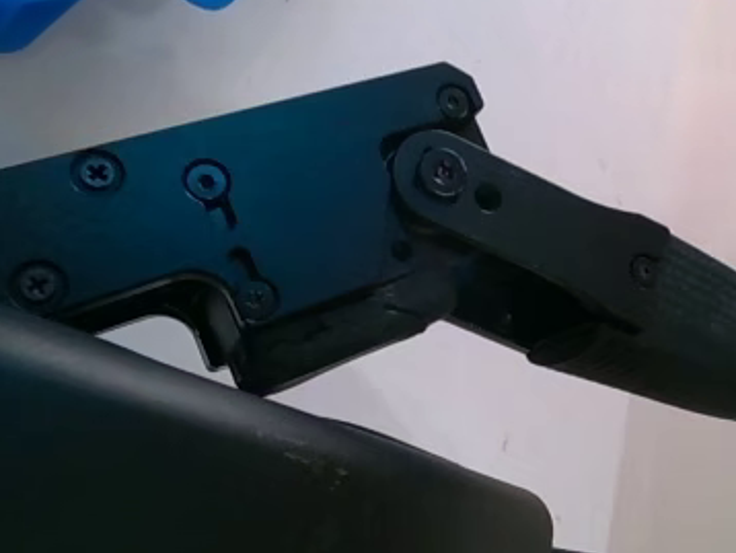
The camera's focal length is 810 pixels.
How far is the surface at x=52, y=97 from where the picture was taken?
a) 36 cm
b) 21 cm
=> b)
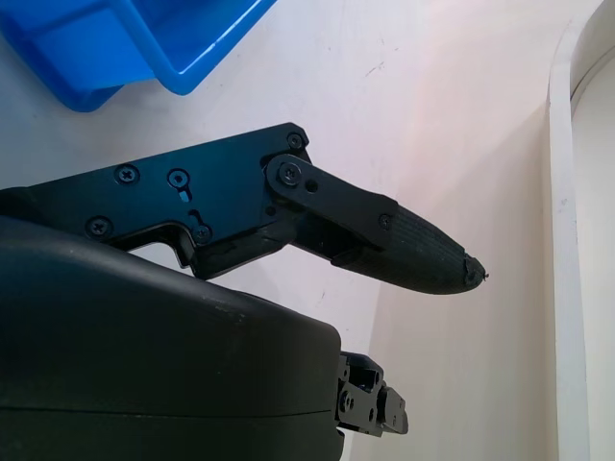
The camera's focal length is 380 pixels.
How far is the surface at x=532, y=373 from where the picture was taken?
a) 7 cm
b) 22 cm
c) 12 cm
d) 41 cm
=> d)
